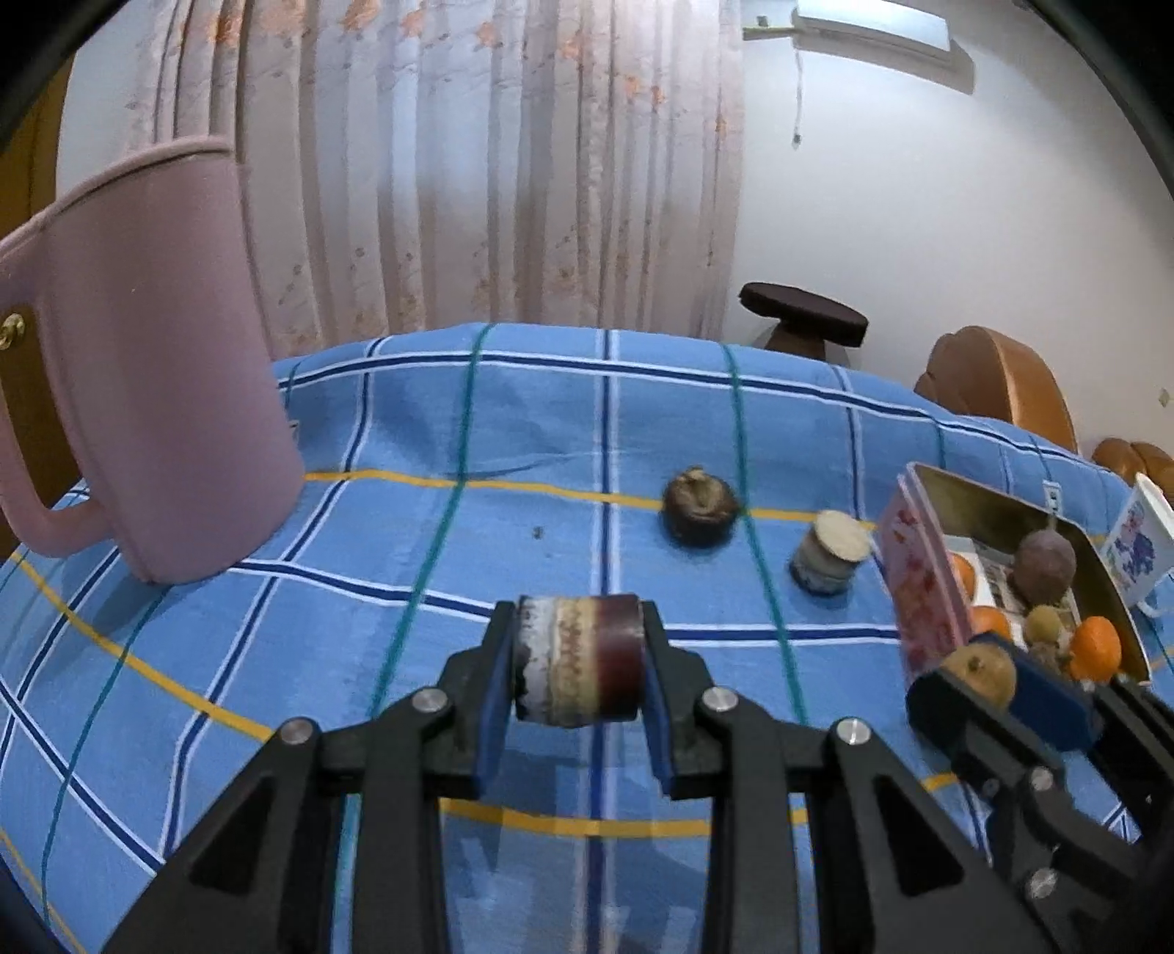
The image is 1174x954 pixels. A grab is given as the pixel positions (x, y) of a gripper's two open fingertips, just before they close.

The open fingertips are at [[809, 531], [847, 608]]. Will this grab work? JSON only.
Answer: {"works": true}

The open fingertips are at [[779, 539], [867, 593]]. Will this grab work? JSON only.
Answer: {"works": true}

